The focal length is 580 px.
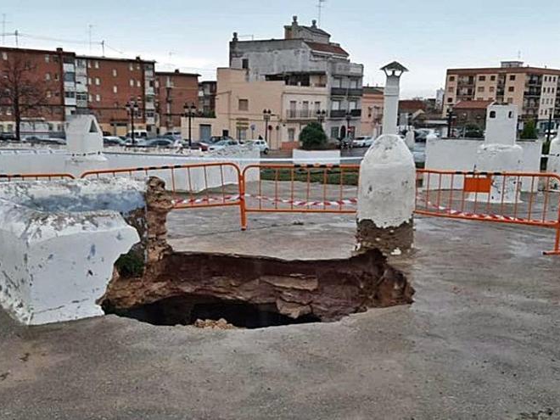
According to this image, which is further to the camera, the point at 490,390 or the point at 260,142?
the point at 260,142

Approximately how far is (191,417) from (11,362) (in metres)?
1.78

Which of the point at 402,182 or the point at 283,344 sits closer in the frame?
the point at 283,344

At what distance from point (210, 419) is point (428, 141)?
14794 mm

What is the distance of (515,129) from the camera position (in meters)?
14.0

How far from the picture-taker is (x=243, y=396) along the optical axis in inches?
166

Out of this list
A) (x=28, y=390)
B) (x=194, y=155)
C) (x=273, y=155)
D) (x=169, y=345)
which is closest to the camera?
(x=28, y=390)

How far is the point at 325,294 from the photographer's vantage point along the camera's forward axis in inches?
342

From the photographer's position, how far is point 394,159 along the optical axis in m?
8.11

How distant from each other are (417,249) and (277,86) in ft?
134

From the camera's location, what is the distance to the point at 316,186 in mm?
18124

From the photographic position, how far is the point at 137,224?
25.1ft

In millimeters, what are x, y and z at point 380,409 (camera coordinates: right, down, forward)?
(701, 1391, 4052)

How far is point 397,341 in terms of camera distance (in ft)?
17.3

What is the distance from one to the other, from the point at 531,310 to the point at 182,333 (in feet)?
12.0

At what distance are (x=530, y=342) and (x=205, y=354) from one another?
9.70 feet

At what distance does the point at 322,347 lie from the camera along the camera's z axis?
510 centimetres

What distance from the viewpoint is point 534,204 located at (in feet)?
46.6

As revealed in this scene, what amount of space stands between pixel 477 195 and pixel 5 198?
11.0 m

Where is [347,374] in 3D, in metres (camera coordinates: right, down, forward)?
(0.53, 1.30, 4.58)

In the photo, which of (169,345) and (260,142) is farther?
(260,142)

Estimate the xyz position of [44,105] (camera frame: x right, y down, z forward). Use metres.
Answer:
(-20.22, -8.96, 49.52)

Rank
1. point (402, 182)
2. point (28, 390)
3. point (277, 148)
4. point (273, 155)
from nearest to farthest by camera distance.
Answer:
point (28, 390)
point (402, 182)
point (273, 155)
point (277, 148)
